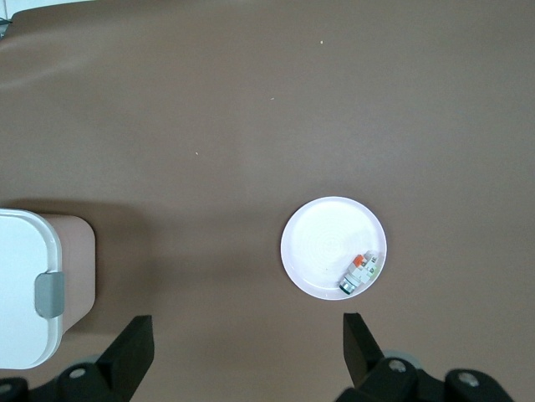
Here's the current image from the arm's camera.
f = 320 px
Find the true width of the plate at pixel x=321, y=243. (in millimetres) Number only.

187

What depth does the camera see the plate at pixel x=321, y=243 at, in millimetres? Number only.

583

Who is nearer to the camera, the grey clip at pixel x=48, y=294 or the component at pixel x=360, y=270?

grey clip

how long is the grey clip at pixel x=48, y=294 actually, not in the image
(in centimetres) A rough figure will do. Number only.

7

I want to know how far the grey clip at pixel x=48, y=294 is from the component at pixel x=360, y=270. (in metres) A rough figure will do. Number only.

0.48

